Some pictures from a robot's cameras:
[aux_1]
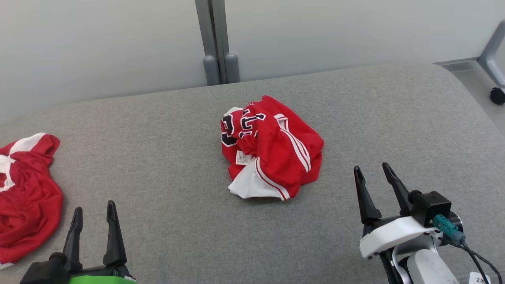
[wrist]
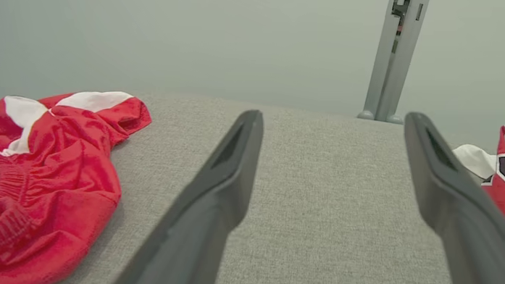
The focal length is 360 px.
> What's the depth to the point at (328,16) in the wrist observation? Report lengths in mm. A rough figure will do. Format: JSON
{"estimate_mm": 692}
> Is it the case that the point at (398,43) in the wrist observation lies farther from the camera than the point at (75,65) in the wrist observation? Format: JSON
{"estimate": false}
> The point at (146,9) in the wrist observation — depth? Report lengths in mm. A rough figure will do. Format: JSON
{"estimate_mm": 744}
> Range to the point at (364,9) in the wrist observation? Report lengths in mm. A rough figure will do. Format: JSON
{"estimate_mm": 673}
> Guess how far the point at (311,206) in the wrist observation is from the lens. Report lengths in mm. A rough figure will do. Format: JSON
{"estimate_mm": 311}
